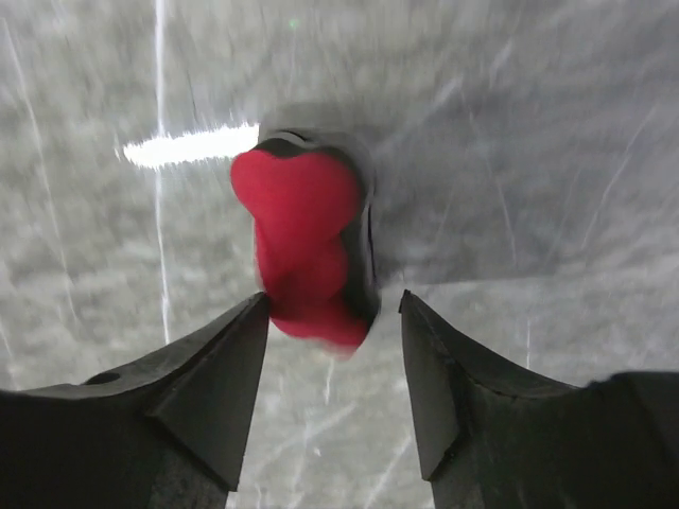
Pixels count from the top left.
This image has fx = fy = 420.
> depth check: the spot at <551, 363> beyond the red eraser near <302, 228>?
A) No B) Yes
B) Yes
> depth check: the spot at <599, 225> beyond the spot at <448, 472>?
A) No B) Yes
B) Yes
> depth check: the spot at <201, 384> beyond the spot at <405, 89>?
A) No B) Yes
A) No
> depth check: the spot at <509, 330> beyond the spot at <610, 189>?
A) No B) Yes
B) Yes
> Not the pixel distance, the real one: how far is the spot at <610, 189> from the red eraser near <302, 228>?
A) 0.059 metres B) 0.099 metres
B) 0.099 metres
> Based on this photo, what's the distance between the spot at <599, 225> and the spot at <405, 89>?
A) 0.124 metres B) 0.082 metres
B) 0.082 metres
